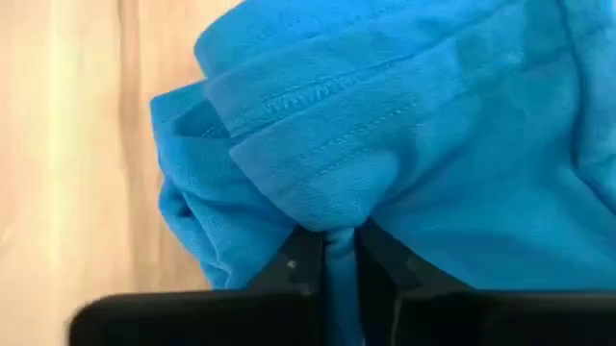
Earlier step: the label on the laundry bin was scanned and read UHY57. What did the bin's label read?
The laundry bin's label read UHY57.
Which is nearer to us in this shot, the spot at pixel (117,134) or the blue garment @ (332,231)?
the blue garment @ (332,231)
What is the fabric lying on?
The blue fabric is on a light wood-look surface.
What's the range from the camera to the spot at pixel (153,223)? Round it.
about 0.12 metres
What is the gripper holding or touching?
Blue stitched fabric
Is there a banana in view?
No, there is no banana in view.
